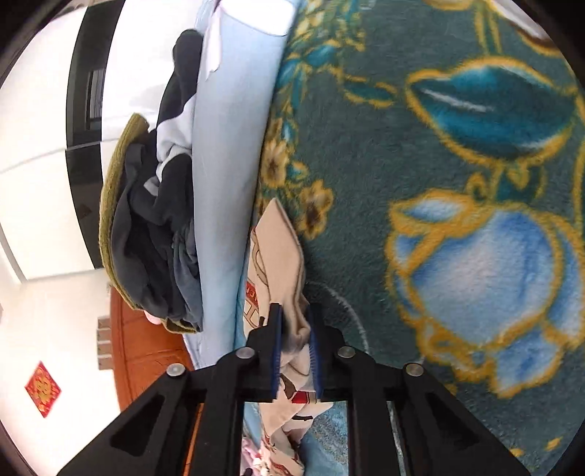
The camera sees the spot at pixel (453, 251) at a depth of 74 mm.
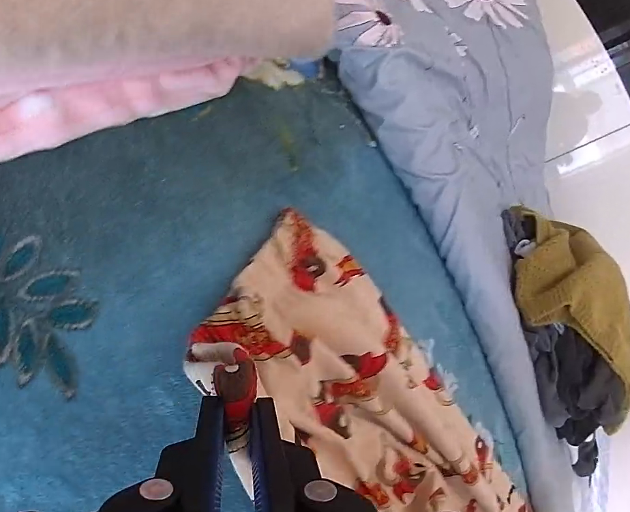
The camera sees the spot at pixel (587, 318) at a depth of 494 mm.
